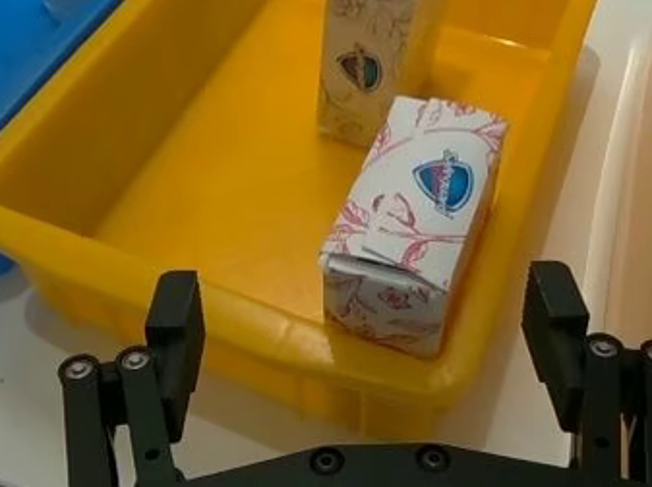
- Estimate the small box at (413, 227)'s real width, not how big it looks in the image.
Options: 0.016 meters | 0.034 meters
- 0.034 meters
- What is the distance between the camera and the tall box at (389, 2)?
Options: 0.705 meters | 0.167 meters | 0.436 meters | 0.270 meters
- 0.270 meters
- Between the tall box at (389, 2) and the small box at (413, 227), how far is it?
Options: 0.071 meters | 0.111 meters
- 0.111 meters
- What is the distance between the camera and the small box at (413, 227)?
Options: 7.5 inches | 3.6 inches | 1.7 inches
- 7.5 inches
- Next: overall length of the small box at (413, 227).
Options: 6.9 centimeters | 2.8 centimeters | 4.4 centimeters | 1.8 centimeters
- 6.9 centimeters
